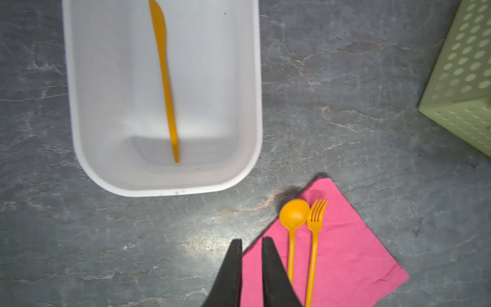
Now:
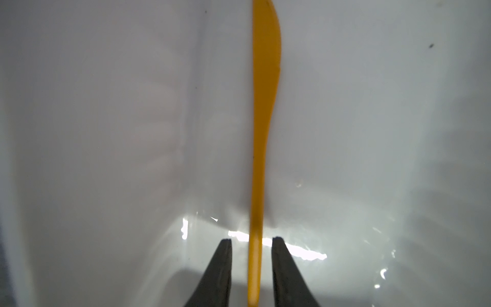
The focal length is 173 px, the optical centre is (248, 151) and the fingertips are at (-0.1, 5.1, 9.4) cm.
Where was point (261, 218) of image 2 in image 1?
[170, 101]
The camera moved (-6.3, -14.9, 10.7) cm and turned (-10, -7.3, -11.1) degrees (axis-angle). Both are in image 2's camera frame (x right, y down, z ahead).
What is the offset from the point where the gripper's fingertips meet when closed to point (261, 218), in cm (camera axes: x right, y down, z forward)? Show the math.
Match in image 1: (170, 101)
Lens distortion: small, but non-square pixels can throw off triangulation
Estimated depth: about 10.1 cm
Right of the camera: about 0.7 cm
Down from the camera: about 3.7 cm
From the fingertips = (right, down, depth) - fingertips = (0.7, 3.7, 10.1) - (-0.1, 5.1, 9.4) = (0.8, -1.4, 0.7) cm
If I closed now, would that point be between the fingertips? maybe
